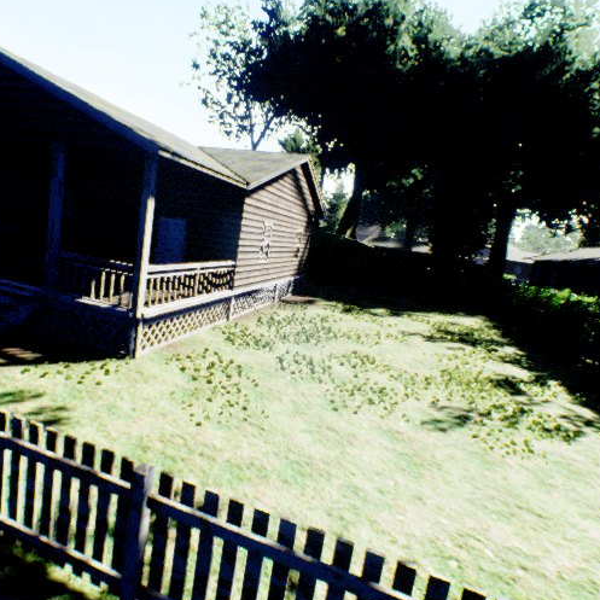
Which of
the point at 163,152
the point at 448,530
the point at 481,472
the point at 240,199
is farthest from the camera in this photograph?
the point at 240,199

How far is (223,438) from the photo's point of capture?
19.5ft

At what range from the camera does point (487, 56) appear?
33.6m

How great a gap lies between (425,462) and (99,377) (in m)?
5.99

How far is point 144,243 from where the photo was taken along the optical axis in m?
7.91

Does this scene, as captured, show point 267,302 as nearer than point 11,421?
No

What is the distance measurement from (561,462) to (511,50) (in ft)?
115

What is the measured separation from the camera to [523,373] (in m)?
12.8

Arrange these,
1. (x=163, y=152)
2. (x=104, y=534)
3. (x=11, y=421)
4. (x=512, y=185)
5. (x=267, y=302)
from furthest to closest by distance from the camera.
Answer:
(x=512, y=185) > (x=267, y=302) > (x=163, y=152) > (x=11, y=421) > (x=104, y=534)

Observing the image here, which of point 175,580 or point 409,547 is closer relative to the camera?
point 175,580

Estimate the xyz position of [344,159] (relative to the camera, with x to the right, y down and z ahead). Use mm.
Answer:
(6084, -19781, 54304)

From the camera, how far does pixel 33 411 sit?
5.69 metres

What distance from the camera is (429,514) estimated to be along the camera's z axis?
5137 mm

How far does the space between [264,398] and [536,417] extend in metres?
6.23

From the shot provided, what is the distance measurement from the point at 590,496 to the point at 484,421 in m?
2.24

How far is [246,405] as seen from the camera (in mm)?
7207

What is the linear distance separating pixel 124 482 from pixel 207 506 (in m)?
0.72

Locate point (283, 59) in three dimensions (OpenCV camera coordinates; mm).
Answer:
(-1893, -25346, 39744)

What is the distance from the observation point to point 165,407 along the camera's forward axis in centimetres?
656

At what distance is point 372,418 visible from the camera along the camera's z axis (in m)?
7.53

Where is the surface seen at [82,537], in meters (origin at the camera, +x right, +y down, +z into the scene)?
(-1.86, 2.02, 3.22)

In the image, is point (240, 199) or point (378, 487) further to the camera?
point (240, 199)

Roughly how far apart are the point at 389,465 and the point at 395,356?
639 centimetres
